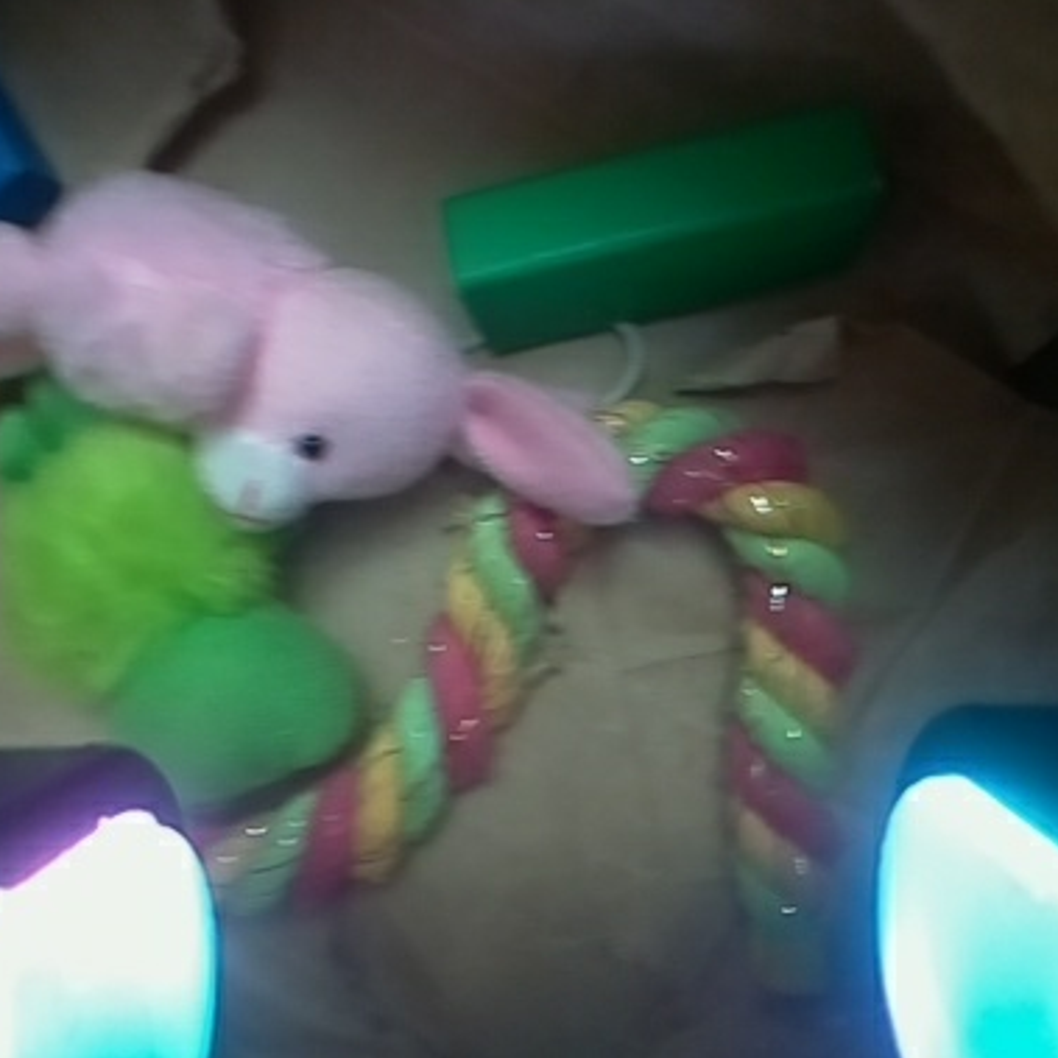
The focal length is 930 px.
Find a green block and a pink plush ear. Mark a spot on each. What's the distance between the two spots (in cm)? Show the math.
Green block: pixel (710, 221), depth ≈ 12.2 cm
Pink plush ear: pixel (523, 436), depth ≈ 12.8 cm
Difference across the image ≈ 3.8 cm
Depth difference = 12.8 − 12.2 = 0.6 cm
Straight-line distance = √(difference across the image² + depth difference²) = √(3.8² + 0.6²) = 3.8 cm
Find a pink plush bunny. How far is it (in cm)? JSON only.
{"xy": [177, 305], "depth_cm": 11.5}
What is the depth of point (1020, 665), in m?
0.136
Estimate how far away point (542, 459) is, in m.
0.126
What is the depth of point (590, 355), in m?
0.151
